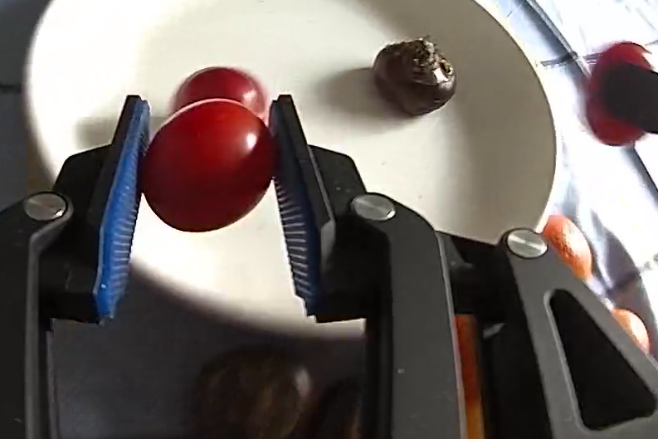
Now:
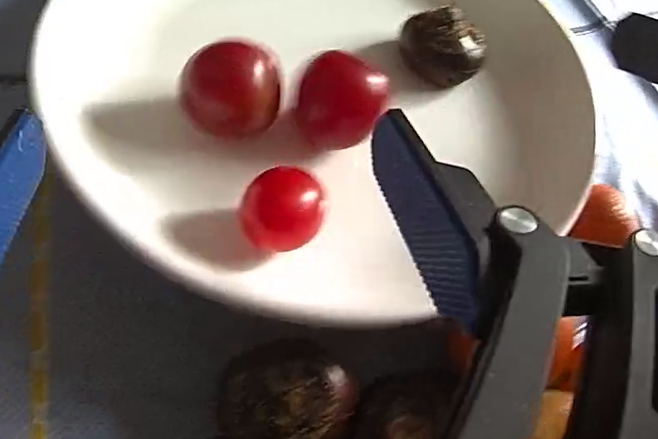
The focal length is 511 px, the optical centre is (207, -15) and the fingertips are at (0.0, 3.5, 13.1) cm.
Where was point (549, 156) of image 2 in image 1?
[510, 185]
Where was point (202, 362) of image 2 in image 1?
[178, 364]
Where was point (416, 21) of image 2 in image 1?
[392, 51]
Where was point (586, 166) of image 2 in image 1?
[544, 195]
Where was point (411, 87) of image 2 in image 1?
[382, 114]
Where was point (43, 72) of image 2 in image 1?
[37, 83]
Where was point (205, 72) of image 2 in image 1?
[197, 95]
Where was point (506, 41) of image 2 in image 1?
[476, 73]
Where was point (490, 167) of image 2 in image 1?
[452, 193]
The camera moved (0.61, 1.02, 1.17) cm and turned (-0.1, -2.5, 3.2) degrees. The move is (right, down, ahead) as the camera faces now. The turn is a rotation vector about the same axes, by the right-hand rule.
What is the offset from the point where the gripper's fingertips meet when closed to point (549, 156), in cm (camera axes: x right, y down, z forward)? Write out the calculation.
Match in image 1: (510, 185)
Lens distortion: too large to triangulate
Estimated depth ~ 17.1 cm
Right of the camera ~ 14.4 cm
Down from the camera ~ 7.2 cm
Offset = (right, down, depth) - fingertips = (14.4, 7.2, 17.1) - (0.0, 3.5, 13.1) = (14.4, 3.7, 4.0) cm
Between the fingers? no
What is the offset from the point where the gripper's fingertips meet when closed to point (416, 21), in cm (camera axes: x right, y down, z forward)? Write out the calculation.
Match in image 1: (392, 51)
Lens distortion: too large to triangulate
Estimated depth ~ 23.1 cm
Right of the camera ~ 10.1 cm
Down from the camera ~ 1.7 cm
Offset = (right, down, depth) - fingertips = (10.1, 1.7, 23.1) - (0.0, 3.5, 13.1) = (10.1, -1.8, 10.0) cm
Between the fingers? no
